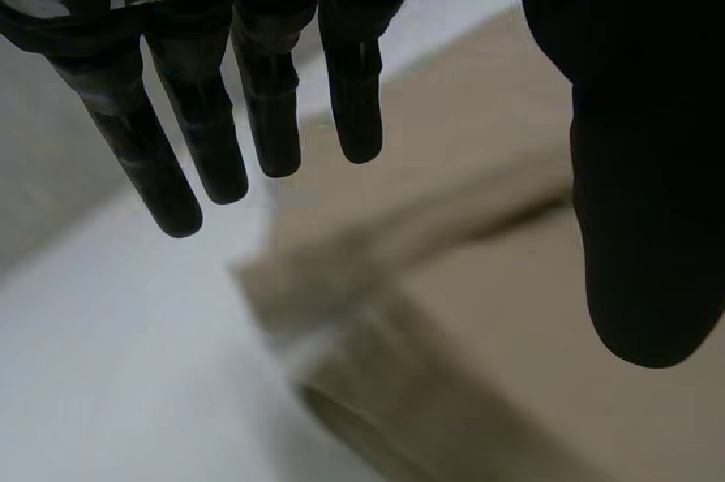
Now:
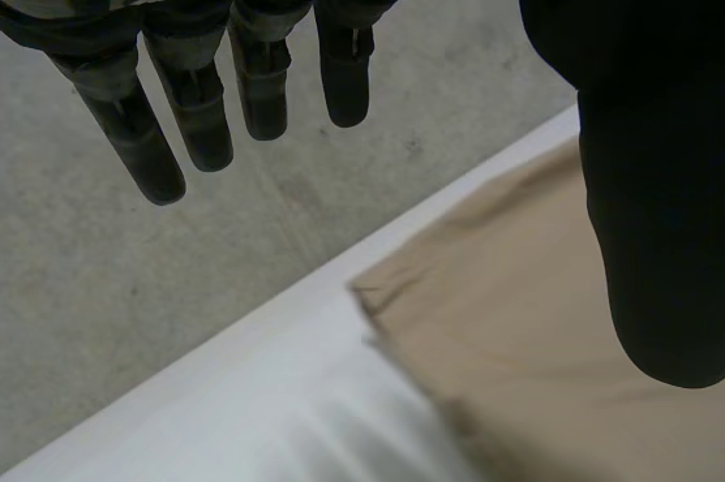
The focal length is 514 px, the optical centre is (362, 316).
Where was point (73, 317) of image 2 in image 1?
[10, 151]
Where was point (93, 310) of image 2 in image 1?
[29, 144]
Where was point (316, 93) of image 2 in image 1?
out of view
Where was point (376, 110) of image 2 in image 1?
out of view
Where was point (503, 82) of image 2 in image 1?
out of view
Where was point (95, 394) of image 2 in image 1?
[46, 228]
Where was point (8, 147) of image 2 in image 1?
out of view
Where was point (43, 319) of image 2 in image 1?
out of view
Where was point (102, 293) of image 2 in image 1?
[36, 127]
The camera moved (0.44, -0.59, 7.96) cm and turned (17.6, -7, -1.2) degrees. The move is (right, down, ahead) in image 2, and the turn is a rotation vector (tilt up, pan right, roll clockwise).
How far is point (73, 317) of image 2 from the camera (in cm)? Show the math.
In image 1: (10, 151)
Lens distortion: small
Without the rotation = (10, 151) rotated by (-17.6, 7, 1.2) degrees = (111, 314)
Shift in x = 111 - 73 = 38 px
Pixels from centre = 111 - 362 = -251 px
Depth = (focal length · move right - pixels from centre · move ahead) / shift = (514 · 0.44 - (-251) · 7.96) / 38 = (226.16 - (-1997.96)) / 38 = 2224.12 / 38 = 58.5 cm
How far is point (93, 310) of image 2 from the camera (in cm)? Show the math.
In image 1: (29, 144)
Lens distortion: small
Without the rotation = (29, 144) rotated by (-17.6, 7, 1.2) degrees = (128, 308)
Shift in x = 128 - 93 = 35 px
Pixels from centre = 128 - 362 = -234 px
Depth = (focal length · move right - pixels from centre · move ahead) / shift = (514 · 0.44 - (-234) · 7.96) / 35 = (226.16 - (-1862.64)) / 35 = 2088.8 / 35 = 59.7 cm
